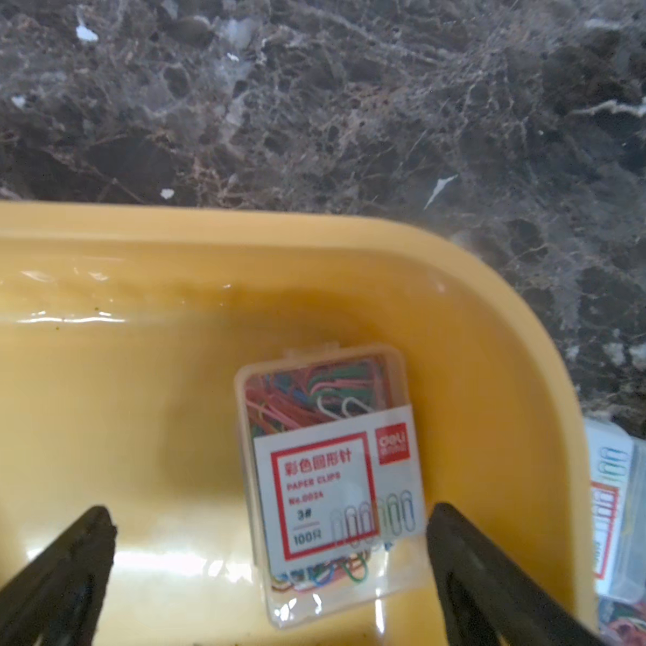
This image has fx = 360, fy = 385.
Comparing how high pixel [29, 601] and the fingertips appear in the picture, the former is lower.
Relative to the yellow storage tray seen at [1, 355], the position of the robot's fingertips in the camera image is lower.
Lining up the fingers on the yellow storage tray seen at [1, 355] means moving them 8.6 centimetres left and 2.8 centimetres up.
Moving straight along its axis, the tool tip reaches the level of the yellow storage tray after 3.4 centimetres.
